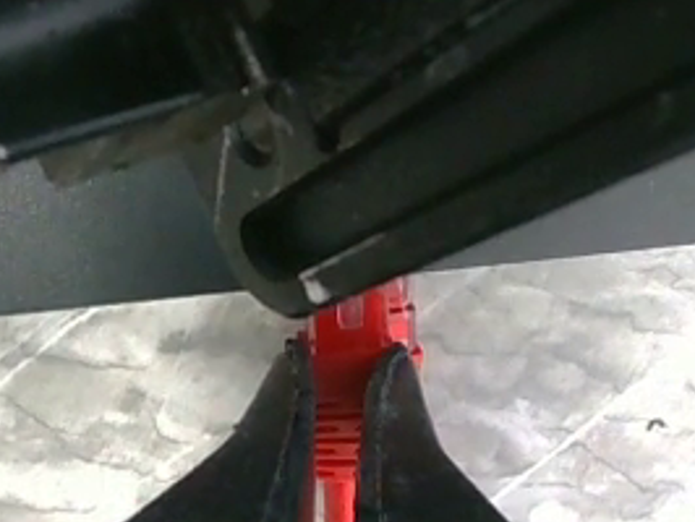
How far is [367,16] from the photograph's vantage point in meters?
0.05

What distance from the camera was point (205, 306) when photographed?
158mm

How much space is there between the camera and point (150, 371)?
162mm

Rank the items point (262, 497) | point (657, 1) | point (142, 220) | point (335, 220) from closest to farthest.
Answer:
point (657, 1) < point (335, 220) < point (262, 497) < point (142, 220)

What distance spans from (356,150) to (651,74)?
18 mm

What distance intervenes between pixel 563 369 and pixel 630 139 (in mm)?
141

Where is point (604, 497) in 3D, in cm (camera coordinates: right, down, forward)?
(4.8, 4.4, 19.0)

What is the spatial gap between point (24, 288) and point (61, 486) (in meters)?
0.04

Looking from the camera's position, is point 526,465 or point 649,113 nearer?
point 649,113

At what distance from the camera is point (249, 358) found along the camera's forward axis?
0.16 metres

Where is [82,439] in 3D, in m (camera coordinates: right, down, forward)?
(-0.042, 0.028, 0.165)

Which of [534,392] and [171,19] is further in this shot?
[534,392]

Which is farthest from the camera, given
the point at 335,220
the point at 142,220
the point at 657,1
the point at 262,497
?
the point at 142,220

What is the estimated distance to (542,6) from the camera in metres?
0.04

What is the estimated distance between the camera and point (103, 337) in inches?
6.22

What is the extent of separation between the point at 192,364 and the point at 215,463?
62 mm

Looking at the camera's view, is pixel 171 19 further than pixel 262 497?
No

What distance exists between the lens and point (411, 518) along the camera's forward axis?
8.6cm

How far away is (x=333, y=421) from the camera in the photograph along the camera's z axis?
4.53 inches

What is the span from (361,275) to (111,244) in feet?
0.28

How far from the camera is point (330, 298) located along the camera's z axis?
0.199 ft

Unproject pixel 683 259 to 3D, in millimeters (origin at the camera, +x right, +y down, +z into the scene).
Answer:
(56, 0, 170)
